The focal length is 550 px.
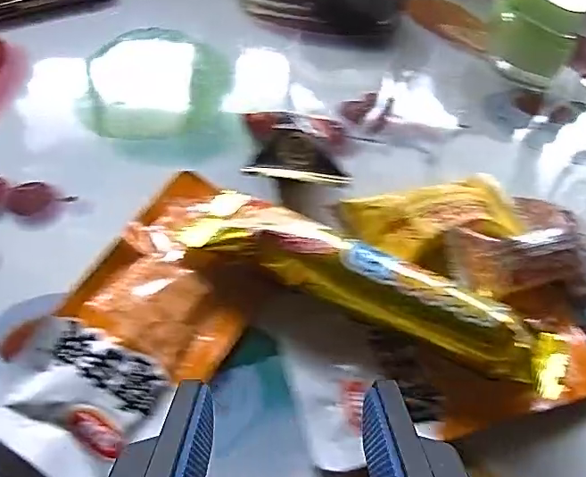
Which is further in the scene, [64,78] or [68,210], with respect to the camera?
[64,78]

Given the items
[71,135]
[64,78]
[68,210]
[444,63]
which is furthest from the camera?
[444,63]

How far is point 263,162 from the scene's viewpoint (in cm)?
20.6

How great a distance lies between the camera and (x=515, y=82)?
316mm

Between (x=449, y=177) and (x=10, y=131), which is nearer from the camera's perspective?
(x=10, y=131)

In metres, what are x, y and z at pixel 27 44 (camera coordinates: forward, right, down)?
(0.256, -0.141, -0.105)

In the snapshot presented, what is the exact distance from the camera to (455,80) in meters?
0.302

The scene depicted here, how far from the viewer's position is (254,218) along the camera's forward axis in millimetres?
185

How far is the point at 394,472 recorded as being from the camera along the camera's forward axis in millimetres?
85

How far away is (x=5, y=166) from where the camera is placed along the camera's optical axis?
0.204 metres

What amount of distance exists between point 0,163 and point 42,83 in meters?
0.055

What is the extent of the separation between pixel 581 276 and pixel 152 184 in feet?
0.602

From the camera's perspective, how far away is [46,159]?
21.0cm

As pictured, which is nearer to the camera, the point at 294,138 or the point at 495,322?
the point at 495,322

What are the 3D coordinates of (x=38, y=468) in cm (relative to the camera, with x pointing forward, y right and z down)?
(13.2, -7.1, 6.4)

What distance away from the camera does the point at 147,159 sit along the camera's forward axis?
21.9 centimetres

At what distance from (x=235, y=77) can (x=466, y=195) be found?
0.416ft

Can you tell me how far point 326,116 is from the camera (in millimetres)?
256

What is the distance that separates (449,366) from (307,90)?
15.4 cm

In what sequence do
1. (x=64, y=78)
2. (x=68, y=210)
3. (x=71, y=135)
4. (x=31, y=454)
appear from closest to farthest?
(x=31, y=454) < (x=68, y=210) < (x=71, y=135) < (x=64, y=78)

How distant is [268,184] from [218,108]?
51 mm

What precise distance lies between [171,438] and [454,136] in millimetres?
222

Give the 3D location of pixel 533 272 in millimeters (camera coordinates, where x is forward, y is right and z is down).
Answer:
(196, 92, 13)
